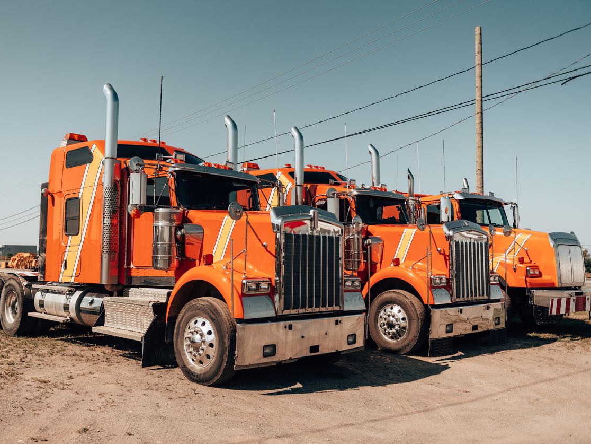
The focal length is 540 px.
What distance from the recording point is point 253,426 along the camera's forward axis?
498cm

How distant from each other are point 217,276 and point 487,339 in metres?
6.25

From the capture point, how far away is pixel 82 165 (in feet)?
29.7

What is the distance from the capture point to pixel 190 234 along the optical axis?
731cm

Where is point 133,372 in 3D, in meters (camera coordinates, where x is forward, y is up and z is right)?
(7.21, -2.01, -2.16)

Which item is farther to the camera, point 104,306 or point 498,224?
point 498,224

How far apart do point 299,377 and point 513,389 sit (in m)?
2.68

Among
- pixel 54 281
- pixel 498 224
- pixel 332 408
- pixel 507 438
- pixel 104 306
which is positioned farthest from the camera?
pixel 498 224

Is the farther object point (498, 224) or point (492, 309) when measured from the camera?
point (498, 224)

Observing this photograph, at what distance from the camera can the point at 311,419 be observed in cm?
526

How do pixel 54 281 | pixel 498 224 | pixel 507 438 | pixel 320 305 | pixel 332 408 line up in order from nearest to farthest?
pixel 507 438
pixel 332 408
pixel 320 305
pixel 54 281
pixel 498 224

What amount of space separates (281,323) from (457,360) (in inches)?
149

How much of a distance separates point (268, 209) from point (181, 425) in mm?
4314

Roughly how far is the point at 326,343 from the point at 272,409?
132cm

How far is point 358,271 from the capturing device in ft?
30.5

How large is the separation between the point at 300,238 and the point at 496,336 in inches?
203

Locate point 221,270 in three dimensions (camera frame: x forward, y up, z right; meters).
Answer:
(6.47, -0.58, -0.89)

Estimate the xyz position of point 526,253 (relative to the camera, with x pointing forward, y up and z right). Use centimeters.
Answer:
(1086, -63, 459)

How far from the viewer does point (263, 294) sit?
20.6 ft

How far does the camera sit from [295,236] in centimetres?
659

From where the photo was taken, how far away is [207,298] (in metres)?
6.47

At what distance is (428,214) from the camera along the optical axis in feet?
38.2

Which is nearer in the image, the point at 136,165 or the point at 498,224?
the point at 136,165
